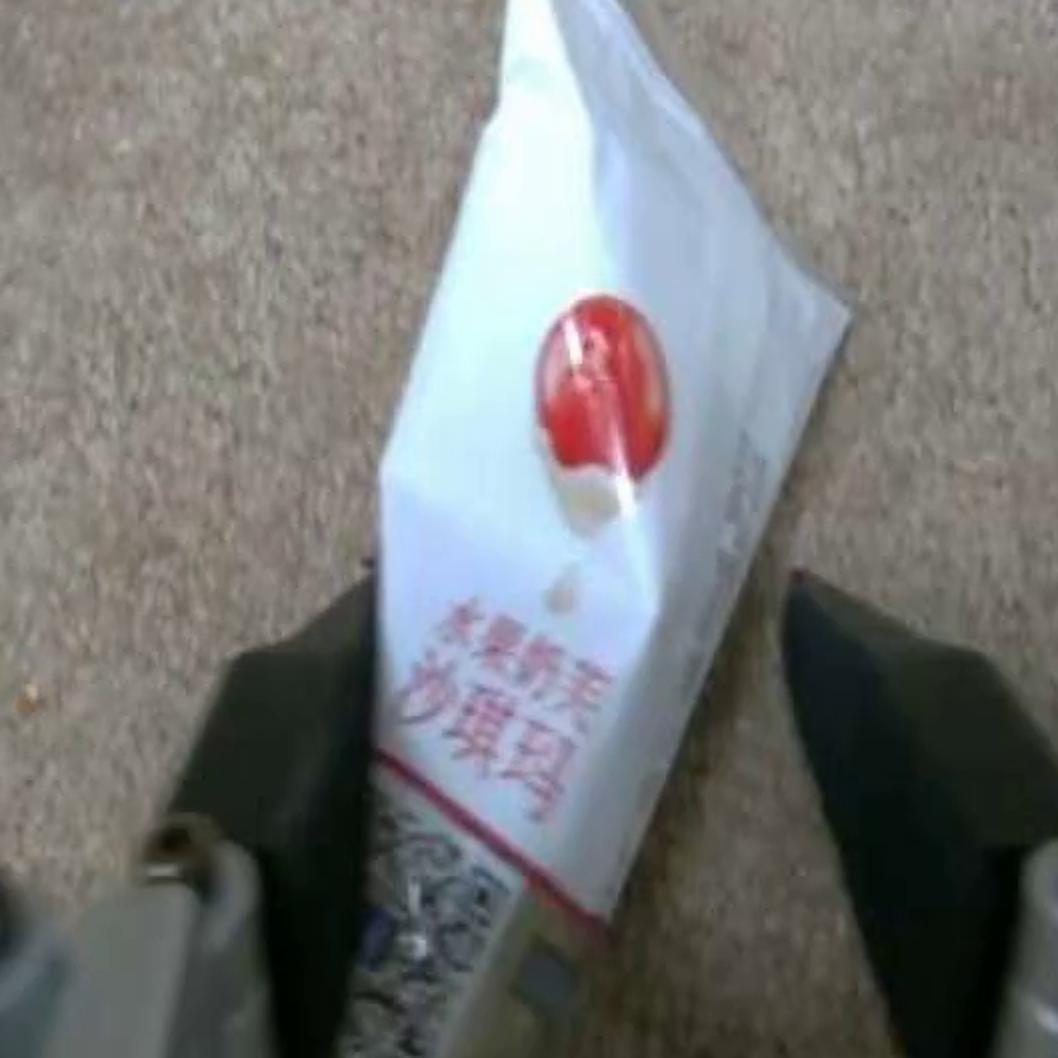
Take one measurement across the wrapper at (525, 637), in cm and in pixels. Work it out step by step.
True size ≈ 3.8 cm
Endpoints: (376, 599), (703, 683)
Size in pixels = √((703 - 376)² + (683 - 599)²) = 338 px
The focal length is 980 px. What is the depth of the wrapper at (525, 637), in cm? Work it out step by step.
Depth = focal length × true size / size in pixels = 980 × 3.8 / 338 = 11.0 cm
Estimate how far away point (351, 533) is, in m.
0.145
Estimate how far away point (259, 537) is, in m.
0.147
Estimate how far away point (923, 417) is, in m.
0.138
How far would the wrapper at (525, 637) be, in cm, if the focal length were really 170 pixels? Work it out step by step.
Depth = focal length × true size / size in pixels = 170 × 3.8 / 338 = 1.9 cm
